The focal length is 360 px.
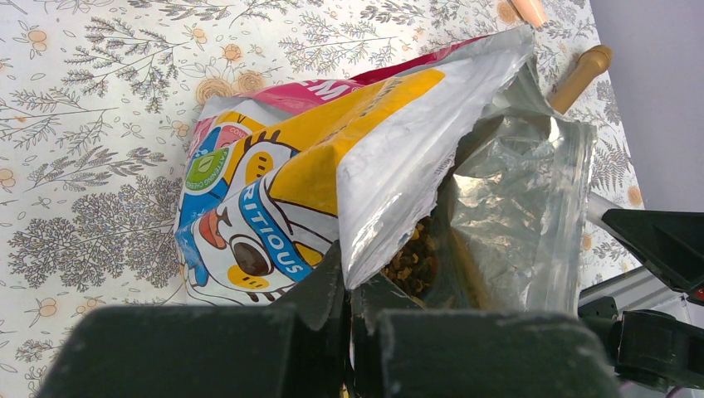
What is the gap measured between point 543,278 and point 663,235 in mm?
234

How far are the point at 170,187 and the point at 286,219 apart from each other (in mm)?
244

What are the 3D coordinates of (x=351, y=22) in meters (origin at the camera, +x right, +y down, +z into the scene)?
(-0.003, -0.237, 0.466)

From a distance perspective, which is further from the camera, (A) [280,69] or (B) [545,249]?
(A) [280,69]

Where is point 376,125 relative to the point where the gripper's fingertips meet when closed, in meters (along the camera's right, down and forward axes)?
(0.010, -0.045, -0.028)

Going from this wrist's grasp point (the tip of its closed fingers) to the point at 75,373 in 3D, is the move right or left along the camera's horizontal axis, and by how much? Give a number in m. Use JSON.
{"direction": "left", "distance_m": 0.022}

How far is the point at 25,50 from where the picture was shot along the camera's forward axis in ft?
1.053

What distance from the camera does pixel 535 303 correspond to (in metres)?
0.138

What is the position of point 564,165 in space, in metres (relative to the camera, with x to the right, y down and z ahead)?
(0.089, -0.016, 0.151)

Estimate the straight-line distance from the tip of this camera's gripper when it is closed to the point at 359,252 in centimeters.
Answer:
4.7

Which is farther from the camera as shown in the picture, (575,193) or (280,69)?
(280,69)

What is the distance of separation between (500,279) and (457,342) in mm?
117

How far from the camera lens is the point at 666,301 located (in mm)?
641

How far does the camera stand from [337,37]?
45.4 centimetres

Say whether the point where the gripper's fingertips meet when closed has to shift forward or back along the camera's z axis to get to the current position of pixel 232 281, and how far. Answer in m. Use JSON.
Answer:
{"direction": "forward", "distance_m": 0.075}

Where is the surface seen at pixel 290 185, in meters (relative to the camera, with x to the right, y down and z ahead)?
(-0.026, -0.007, 0.150)

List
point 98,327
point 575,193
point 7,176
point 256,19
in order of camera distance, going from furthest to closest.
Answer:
point 256,19 > point 7,176 > point 575,193 > point 98,327

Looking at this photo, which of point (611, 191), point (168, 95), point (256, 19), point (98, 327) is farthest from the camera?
point (611, 191)

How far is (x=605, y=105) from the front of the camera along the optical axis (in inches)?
26.09

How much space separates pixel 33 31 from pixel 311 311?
42.0cm

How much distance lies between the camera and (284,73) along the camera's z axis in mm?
418

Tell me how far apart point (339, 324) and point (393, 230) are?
46 millimetres

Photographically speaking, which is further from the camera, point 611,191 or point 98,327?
point 611,191

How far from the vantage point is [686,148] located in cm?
62.1

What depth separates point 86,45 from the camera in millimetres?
341

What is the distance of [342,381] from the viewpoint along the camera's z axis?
8.3cm
